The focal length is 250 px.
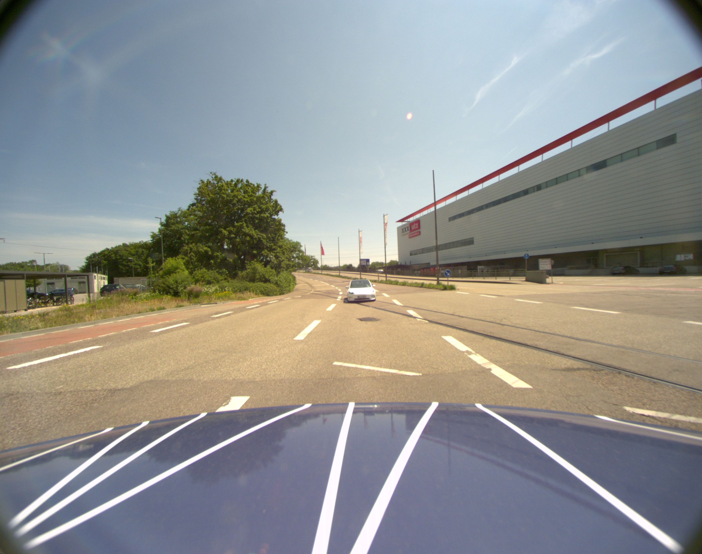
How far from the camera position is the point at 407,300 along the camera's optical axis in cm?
1541

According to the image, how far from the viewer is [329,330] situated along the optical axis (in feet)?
26.7

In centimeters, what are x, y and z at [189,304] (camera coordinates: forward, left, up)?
(1709, 1127, -175)

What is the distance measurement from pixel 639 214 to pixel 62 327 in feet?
236

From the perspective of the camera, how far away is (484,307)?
11.0m

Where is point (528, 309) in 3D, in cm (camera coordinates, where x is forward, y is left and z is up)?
(994, -710, -122)

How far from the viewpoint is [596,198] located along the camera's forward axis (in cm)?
4953

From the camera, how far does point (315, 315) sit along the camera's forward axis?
11435 millimetres

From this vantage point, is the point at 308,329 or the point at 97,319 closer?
the point at 308,329

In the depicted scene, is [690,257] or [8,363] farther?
[690,257]

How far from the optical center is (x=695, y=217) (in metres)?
37.7

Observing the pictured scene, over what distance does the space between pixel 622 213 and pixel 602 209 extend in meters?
3.29

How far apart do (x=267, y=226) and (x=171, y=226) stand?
27.3 meters

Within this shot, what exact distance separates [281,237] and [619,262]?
201ft

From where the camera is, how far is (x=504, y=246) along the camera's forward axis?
70.7m

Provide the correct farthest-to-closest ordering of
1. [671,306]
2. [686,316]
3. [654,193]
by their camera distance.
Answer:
[654,193] > [671,306] > [686,316]

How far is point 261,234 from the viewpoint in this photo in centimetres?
2725

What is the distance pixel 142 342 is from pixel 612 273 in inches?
2316

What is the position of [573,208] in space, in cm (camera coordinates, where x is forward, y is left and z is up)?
(5337, -4795, 1544)

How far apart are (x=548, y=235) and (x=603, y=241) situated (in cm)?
1101

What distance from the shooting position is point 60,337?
787 centimetres

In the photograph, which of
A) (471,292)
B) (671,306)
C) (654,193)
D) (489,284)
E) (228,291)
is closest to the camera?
(671,306)

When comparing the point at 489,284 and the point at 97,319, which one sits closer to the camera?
the point at 97,319
